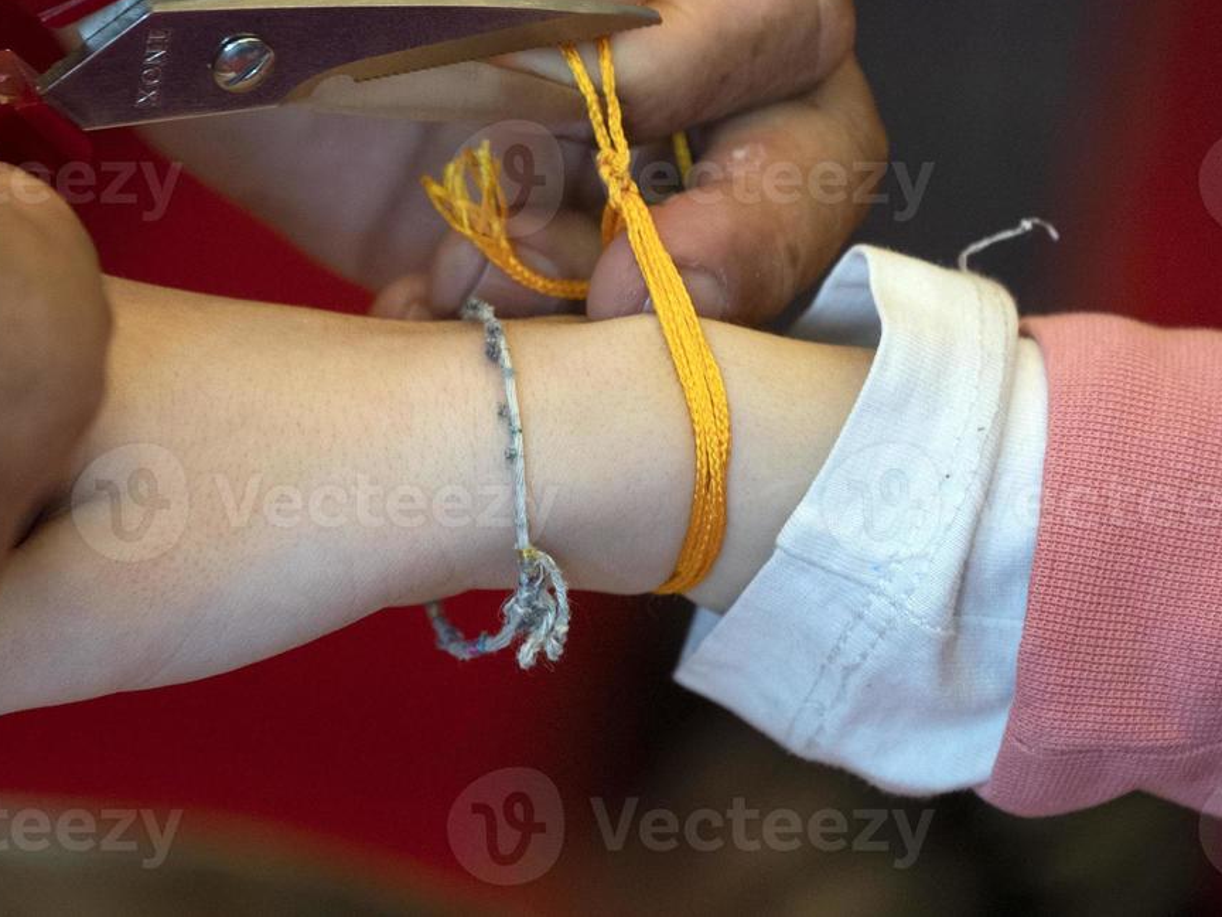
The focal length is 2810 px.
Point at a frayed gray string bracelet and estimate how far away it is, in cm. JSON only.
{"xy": [532, 563], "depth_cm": 42.2}
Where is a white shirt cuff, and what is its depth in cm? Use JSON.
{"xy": [900, 544], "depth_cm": 42.6}
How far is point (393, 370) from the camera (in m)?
0.43
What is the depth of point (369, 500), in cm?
42.3
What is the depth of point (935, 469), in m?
0.42
